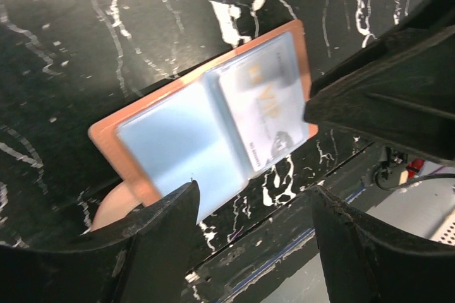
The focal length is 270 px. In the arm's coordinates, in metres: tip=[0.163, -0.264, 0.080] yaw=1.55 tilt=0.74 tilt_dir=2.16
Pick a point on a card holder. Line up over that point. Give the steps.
Card holder: pixel (212, 129)
Going straight down, the gripper lands at: (206, 150)
Offset right in the image: about 0.006 m
Offset up in the image: about 0.014 m
Image right, in the arm's axes = (cos(yaw), sin(yaw)) = (cos(1.55), sin(1.55)) = (0.021, 1.000)
Image up, in the arm's axes = (-sin(yaw), cos(yaw)) = (-1.000, 0.021)
Move = offset right * image right + offset up * image up = 0.006 * (0.021, 1.000) + 0.014 * (-1.000, 0.021) = (-0.014, 0.006) m
Goal = tip + move = (0.163, -0.264) + (-0.014, 0.006) = (0.149, -0.258) m
Distance to move = sqrt((-0.014)^2 + 0.006^2) = 0.015 m
Lined up before moving (within 0.02 m)? 0.015 < 0.02, so yes
